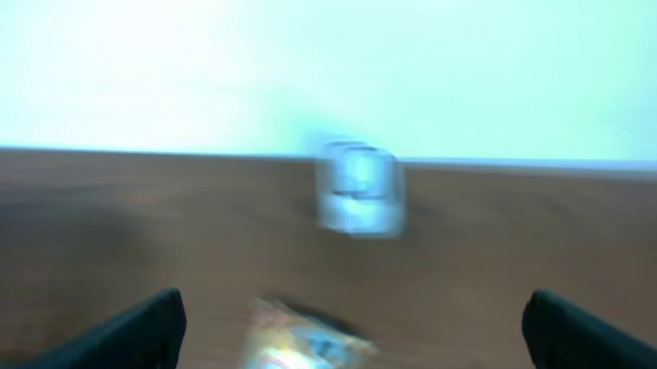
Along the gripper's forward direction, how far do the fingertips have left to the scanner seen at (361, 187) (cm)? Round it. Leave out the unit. 40
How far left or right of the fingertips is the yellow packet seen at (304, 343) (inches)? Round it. left by 2
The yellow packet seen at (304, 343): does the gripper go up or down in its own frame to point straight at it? down
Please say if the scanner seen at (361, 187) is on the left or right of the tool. right
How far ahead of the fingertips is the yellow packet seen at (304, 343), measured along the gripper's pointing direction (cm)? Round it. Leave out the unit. 23
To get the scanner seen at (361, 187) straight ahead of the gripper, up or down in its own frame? down
